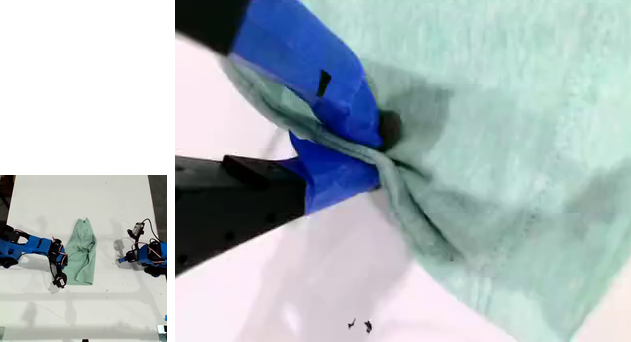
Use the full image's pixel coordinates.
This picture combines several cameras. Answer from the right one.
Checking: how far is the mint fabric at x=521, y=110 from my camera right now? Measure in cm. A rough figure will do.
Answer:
The mint fabric at x=521, y=110 sits about 11 cm away.
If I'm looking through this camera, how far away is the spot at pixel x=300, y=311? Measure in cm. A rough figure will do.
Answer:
The depth is 18 cm.
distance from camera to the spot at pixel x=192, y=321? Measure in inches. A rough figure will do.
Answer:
9 in, roughly.
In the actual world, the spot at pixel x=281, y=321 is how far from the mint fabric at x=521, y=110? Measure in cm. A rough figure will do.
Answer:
About 14 cm.
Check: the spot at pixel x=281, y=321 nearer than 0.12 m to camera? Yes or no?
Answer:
No
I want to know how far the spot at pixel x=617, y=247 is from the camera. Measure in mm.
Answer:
About 96 mm.
